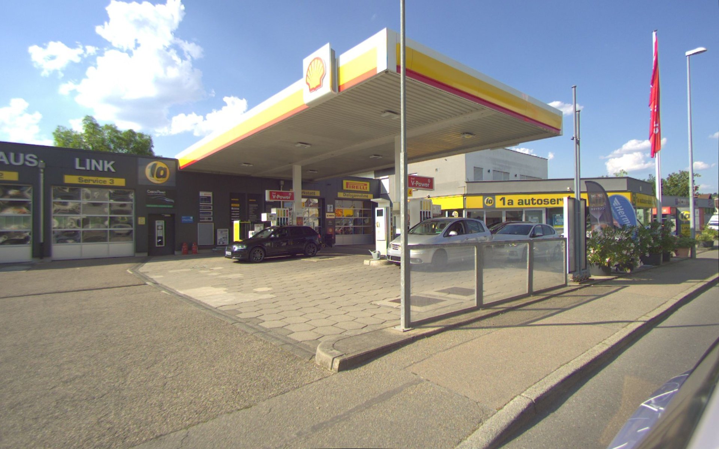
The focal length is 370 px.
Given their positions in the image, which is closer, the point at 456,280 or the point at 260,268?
the point at 456,280

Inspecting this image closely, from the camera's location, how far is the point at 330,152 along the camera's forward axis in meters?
17.0

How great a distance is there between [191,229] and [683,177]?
311 ft

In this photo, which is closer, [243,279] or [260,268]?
[243,279]

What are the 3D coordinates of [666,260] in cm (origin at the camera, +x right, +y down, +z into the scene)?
(1093, 135, 1304)

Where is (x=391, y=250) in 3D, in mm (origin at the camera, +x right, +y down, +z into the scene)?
(1121, 879, 11206)

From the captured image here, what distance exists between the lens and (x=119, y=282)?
10395mm

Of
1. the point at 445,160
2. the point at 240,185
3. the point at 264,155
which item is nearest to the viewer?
the point at 264,155

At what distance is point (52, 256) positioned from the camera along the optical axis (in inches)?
684

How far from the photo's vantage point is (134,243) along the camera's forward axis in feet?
63.8

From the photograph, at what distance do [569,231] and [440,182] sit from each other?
17.8 m

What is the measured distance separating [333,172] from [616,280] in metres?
17.8

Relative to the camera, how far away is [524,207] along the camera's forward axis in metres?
23.5

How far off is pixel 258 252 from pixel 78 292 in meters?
6.72

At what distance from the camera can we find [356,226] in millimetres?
32209

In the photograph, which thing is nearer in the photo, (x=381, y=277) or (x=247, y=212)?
(x=381, y=277)

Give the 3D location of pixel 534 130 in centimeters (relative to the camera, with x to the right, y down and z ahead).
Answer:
(687, -332, 1419)

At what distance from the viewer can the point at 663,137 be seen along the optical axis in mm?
13089

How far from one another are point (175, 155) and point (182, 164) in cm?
130

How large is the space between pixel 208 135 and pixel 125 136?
869 inches

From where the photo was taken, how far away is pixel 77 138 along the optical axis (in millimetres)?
34583

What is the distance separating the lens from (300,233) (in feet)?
53.8

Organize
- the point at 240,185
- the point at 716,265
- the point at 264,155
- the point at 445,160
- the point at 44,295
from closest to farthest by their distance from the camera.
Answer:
1. the point at 44,295
2. the point at 716,265
3. the point at 264,155
4. the point at 240,185
5. the point at 445,160
